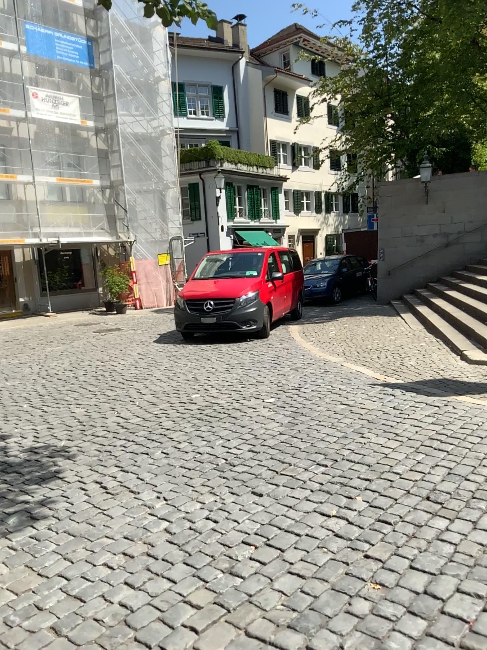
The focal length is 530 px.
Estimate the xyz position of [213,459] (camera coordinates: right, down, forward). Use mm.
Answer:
(-241, 1046, 4094)

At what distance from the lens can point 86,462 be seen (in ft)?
13.5

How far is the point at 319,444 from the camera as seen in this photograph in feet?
14.0

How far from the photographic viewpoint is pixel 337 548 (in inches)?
110

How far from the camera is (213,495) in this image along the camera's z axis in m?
3.50

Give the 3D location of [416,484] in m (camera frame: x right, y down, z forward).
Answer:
(1.13, 1.06, 3.51)

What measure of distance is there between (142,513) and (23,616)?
1.01 meters

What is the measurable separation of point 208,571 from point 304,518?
2.44ft

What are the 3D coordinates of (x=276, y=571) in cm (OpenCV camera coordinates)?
(16, 121, 260)

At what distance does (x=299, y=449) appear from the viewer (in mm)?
4191

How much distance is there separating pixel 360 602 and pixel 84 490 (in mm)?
2108

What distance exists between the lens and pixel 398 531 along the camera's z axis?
2.95 meters

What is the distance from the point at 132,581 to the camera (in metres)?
2.59

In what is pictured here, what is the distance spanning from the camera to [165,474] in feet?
12.7

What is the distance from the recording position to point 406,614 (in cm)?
222
